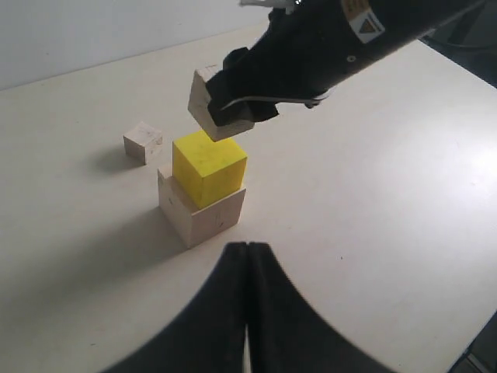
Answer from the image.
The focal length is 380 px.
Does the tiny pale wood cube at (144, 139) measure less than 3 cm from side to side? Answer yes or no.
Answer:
no
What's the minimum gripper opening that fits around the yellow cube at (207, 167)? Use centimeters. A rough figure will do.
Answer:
9 cm, roughly.
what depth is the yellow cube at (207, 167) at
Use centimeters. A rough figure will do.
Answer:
Close to 40 cm.
